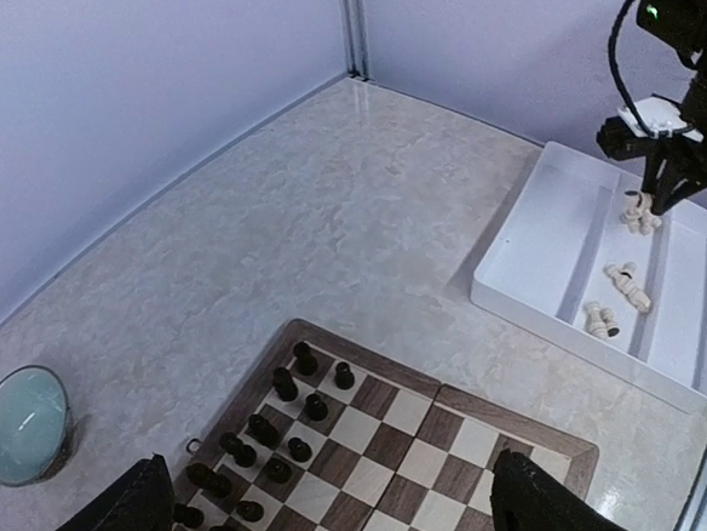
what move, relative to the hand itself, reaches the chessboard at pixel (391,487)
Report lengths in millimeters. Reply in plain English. 47mm to the right, 174mm down and 119mm forward in the hand's frame.
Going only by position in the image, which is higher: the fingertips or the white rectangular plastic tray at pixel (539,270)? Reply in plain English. In the image, the white rectangular plastic tray at pixel (539,270) appears higher than the fingertips.
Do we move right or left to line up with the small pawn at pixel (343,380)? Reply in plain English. right
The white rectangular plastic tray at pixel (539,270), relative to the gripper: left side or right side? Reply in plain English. Right for the white rectangular plastic tray.
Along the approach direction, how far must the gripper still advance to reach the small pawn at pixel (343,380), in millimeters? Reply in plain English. About 194mm, forward only.
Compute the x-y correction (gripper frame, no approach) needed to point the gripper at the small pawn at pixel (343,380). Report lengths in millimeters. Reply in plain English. Aligning the claw with the small pawn at pixel (343,380) in the gripper's frame takes 14mm to the right and 133mm down.
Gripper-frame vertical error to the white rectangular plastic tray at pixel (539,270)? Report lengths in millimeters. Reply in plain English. For the arm to point straight at the white rectangular plastic tray at pixel (539,270), its up/down shift in the end effector's frame is 90mm down.
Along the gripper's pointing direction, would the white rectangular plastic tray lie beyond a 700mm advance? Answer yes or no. no
